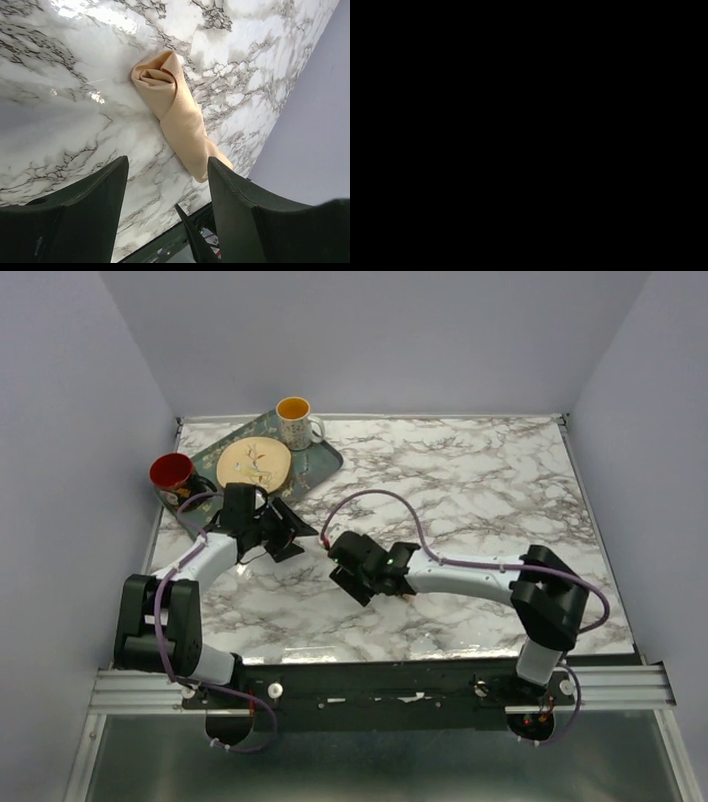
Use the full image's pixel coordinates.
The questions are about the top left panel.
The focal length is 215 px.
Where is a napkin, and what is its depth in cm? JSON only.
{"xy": [178, 112], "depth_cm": 21.3}
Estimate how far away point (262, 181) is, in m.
0.83
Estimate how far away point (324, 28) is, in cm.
68.1
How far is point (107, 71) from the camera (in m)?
0.17
